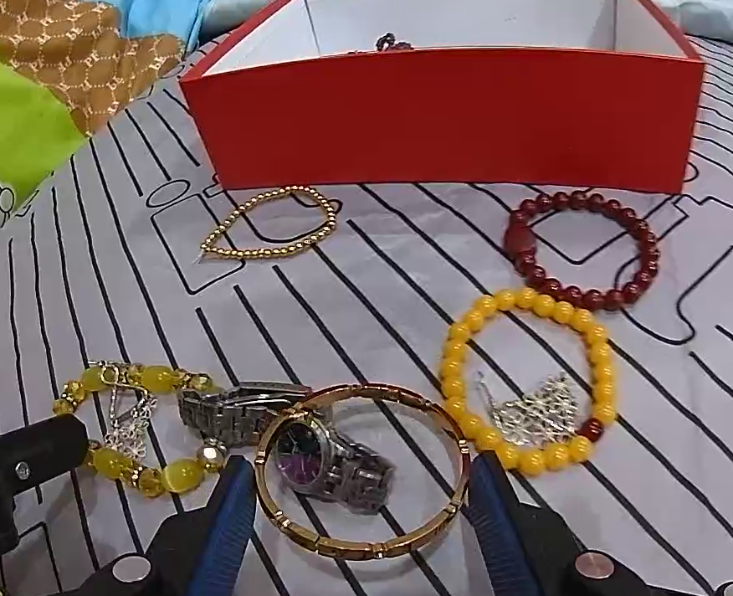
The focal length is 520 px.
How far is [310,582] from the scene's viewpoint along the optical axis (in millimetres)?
126

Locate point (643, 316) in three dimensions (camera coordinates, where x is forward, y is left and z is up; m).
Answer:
(0.164, -0.097, -0.005)

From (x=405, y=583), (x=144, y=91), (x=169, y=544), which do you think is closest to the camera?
(x=169, y=544)

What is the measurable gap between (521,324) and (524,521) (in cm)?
9.6

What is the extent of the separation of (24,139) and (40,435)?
0.320 meters

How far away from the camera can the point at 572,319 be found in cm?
16.6

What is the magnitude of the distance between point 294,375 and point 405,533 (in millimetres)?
68

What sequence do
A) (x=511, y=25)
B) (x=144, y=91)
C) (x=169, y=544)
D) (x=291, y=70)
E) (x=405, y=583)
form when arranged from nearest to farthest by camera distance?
(x=169, y=544) → (x=405, y=583) → (x=291, y=70) → (x=511, y=25) → (x=144, y=91)

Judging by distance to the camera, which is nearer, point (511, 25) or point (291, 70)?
point (291, 70)

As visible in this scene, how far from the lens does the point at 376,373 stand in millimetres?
170

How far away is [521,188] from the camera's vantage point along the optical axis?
21.8 centimetres

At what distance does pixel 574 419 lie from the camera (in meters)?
0.144

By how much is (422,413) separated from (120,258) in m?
0.174

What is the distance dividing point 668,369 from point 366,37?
311 millimetres

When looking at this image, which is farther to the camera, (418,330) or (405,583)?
(418,330)

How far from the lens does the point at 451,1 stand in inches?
12.46

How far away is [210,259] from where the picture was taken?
22.6cm

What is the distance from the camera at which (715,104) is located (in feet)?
0.815

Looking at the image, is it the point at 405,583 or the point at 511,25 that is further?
the point at 511,25

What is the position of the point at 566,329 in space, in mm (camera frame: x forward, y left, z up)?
(168, -68, -10)

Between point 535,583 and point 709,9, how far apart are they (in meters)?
0.442

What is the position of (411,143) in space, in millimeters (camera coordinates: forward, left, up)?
(217, -19, 67)

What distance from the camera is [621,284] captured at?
0.576 ft
